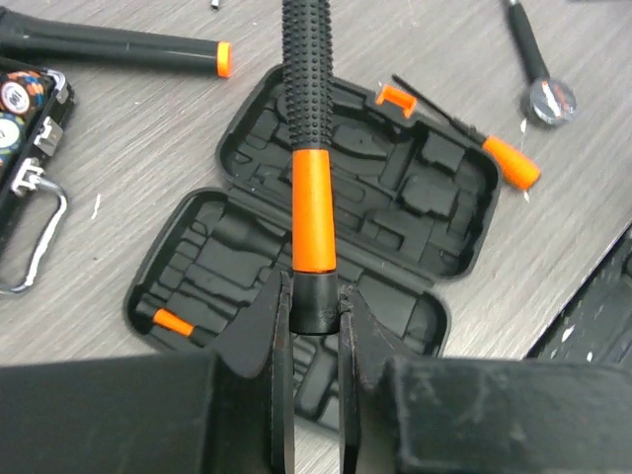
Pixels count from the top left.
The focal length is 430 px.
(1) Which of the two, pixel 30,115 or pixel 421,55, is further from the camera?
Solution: Pixel 421,55
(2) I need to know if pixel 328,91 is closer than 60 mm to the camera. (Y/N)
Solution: N
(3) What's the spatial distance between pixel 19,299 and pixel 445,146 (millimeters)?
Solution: 407 mm
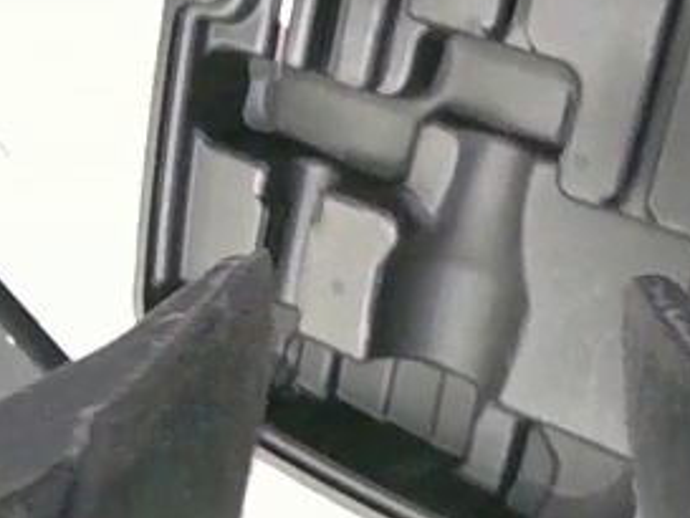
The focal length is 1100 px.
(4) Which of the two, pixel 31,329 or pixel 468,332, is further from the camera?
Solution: Pixel 31,329
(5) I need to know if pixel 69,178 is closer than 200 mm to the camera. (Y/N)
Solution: N
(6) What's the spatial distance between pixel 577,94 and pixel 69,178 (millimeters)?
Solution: 176 mm
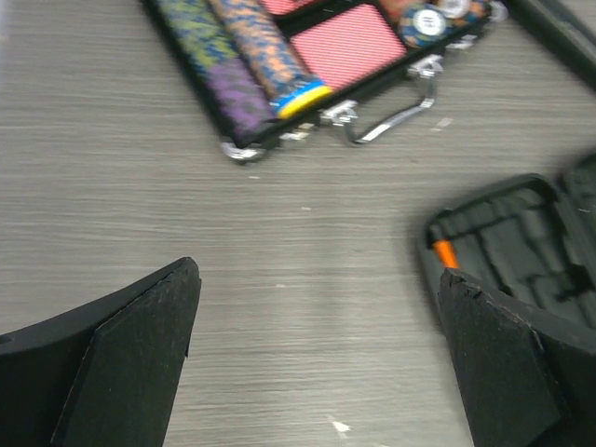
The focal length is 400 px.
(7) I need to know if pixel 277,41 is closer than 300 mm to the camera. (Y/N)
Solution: N
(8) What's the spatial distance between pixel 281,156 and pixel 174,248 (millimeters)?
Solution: 127 mm
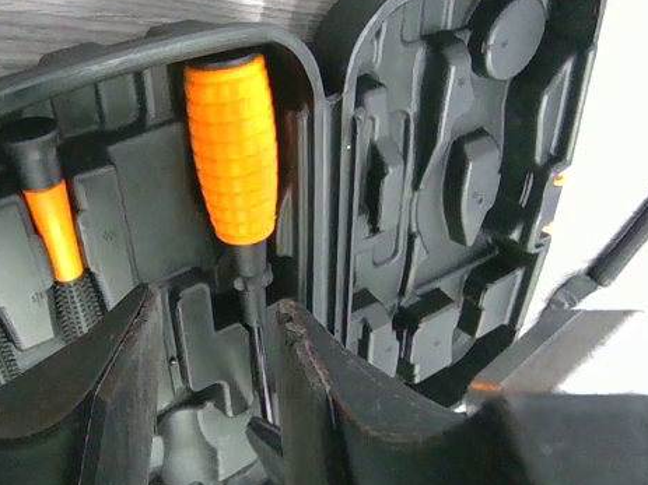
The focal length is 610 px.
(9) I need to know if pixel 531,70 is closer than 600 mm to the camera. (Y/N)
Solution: Y
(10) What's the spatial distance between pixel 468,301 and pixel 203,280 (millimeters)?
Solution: 188 mm
